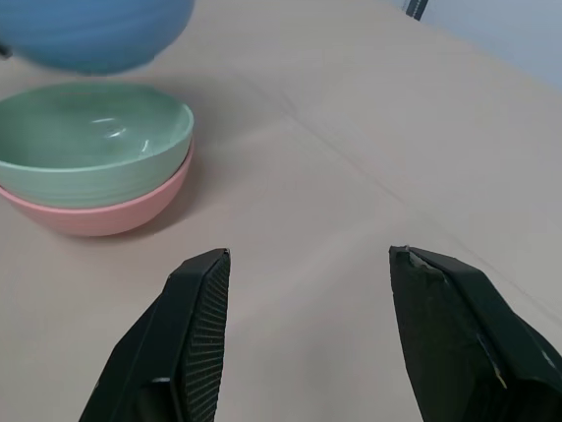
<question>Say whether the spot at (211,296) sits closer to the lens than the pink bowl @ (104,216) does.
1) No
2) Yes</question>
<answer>2</answer>
